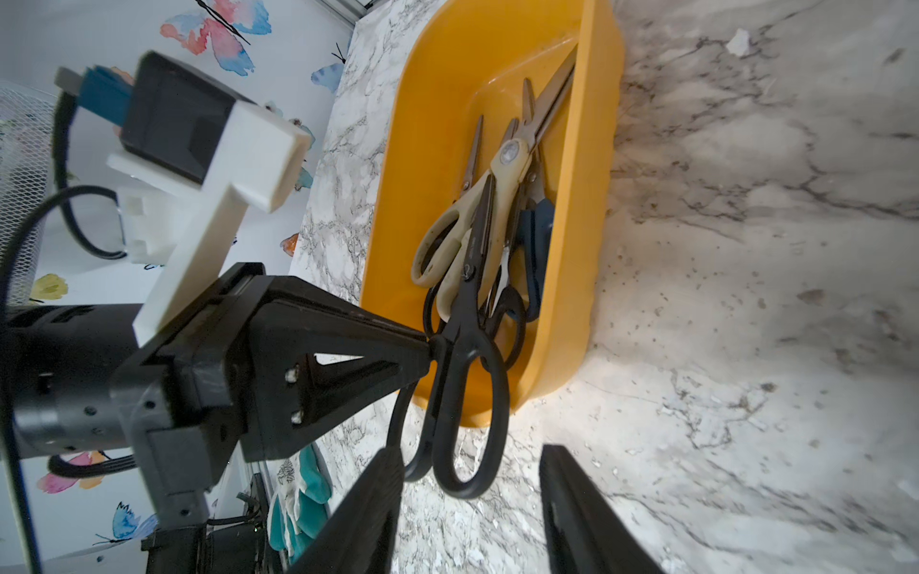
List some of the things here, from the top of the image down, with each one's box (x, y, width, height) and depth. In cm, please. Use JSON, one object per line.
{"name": "beige handled scissors", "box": [412, 47, 165, 274], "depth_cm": 19.4}
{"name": "dark blue scissors", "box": [515, 78, 40, 244], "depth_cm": 20.1}

